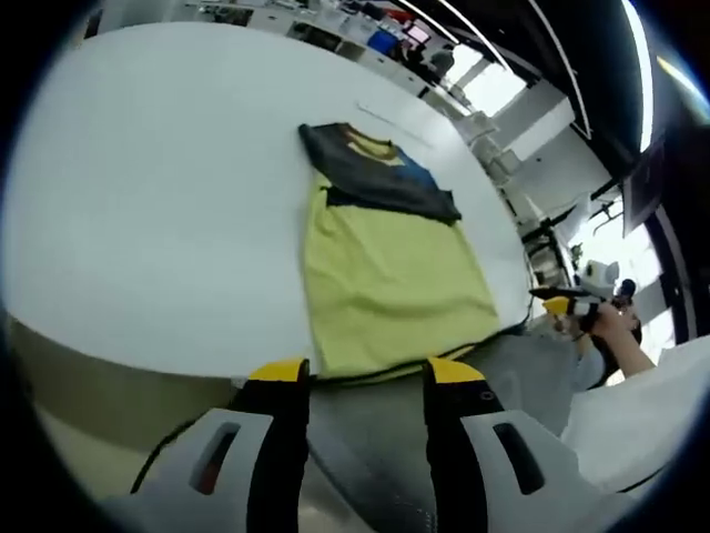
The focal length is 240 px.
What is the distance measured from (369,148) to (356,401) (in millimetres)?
409

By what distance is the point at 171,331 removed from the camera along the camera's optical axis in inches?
5.24

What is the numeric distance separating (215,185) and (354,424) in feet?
0.928

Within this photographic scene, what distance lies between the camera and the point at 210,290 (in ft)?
0.553

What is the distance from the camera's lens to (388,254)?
0.303 m

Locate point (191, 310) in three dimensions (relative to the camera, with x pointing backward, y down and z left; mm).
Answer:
(-151, 40, 142)

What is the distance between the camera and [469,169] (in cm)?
80.2

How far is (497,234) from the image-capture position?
2.067ft

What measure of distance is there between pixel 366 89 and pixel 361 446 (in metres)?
0.890

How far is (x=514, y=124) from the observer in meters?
3.167

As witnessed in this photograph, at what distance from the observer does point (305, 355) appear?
19.1cm

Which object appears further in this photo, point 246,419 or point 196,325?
point 196,325

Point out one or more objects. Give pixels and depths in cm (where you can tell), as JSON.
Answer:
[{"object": "white table", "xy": [155, 189]}, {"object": "garment", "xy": [383, 250], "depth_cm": 29.9}]

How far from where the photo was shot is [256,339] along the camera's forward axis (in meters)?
0.174

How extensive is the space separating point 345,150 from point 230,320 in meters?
0.307

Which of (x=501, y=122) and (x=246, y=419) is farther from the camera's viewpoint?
(x=501, y=122)

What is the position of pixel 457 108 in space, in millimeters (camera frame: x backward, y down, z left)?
(-2486, -2046, -1245)

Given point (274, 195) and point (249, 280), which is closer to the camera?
point (249, 280)
